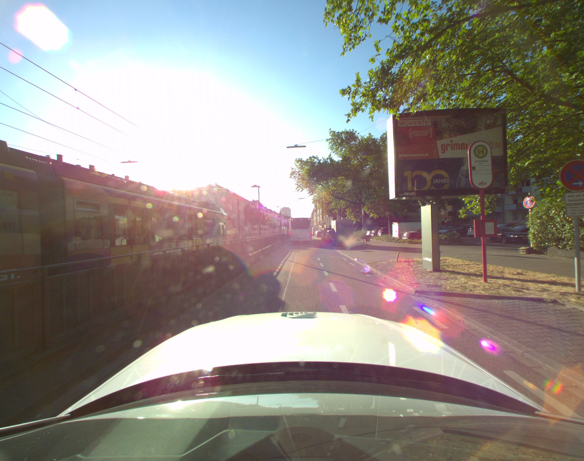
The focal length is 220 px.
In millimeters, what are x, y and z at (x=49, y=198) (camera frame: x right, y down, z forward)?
(-5498, -669, 4875)

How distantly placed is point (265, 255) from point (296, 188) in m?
27.5

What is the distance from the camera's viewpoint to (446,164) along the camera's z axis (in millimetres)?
7424

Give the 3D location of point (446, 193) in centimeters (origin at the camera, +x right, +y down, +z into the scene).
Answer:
(494, -115, 719)

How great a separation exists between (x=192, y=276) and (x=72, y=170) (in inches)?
158

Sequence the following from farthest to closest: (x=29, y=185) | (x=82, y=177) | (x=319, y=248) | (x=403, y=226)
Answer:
(x=403, y=226)
(x=319, y=248)
(x=82, y=177)
(x=29, y=185)

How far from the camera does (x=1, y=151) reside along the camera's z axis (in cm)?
424

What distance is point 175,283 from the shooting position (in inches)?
195

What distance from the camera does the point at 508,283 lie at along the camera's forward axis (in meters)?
5.12

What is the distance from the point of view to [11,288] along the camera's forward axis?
2.18 m

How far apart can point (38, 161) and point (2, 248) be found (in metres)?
2.09

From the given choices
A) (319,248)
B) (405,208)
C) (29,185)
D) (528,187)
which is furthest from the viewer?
(405,208)

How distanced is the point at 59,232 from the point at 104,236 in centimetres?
113

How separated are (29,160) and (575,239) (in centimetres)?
1720

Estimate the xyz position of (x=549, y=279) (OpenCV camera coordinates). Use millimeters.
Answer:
(6086, 1202, 5246)

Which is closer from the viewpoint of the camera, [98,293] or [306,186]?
[98,293]

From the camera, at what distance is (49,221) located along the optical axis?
15.8 ft

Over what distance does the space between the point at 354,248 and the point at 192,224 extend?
12.1 m

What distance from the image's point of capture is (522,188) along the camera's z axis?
122 ft

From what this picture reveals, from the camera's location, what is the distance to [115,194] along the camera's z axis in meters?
6.52

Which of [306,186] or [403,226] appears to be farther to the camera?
[306,186]

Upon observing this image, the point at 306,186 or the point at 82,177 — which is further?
the point at 306,186

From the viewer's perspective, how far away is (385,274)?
7.06 meters
